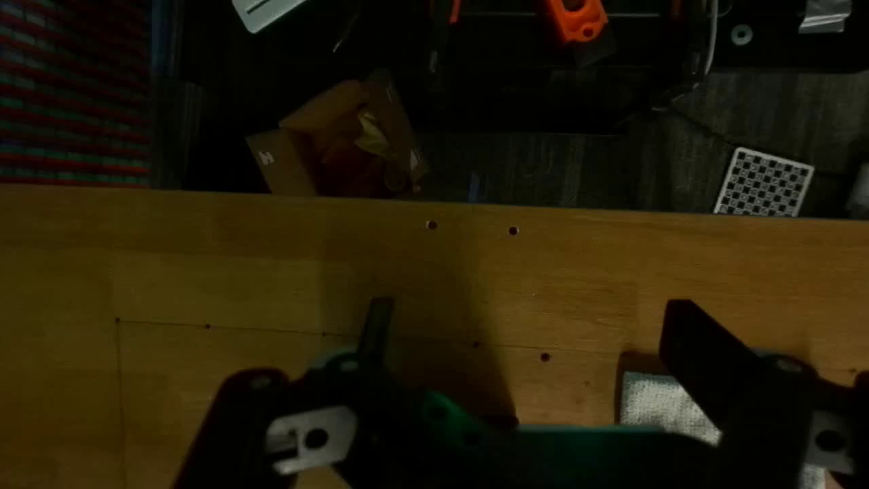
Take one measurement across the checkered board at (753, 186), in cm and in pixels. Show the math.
Actual size: about 20.7 cm
Endpoints: (724, 179), (803, 200)
Size in the image = sqrt((803 - 724)^2 + (200 - 179)^2) = 82 px
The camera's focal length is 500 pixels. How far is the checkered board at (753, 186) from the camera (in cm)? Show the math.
Depth = focal length * actual size / size in the image = 500 * 20.7 / 82 = 126.2 cm
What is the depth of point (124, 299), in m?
0.55
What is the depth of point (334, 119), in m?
1.22
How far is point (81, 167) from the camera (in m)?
1.28
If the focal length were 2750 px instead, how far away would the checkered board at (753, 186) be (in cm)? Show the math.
Depth = focal length * actual size / size in the image = 2750 * 20.7 / 82 = 694.2 cm
